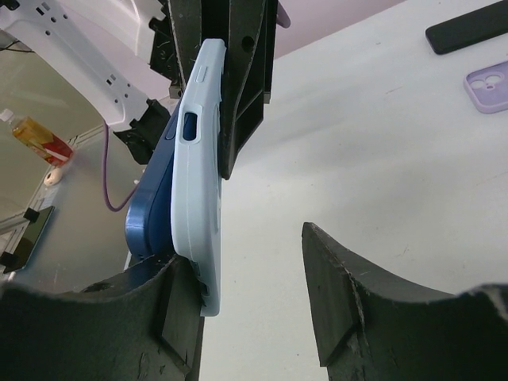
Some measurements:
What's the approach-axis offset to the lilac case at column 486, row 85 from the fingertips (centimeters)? 28.3 cm
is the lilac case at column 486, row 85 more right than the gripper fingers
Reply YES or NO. YES
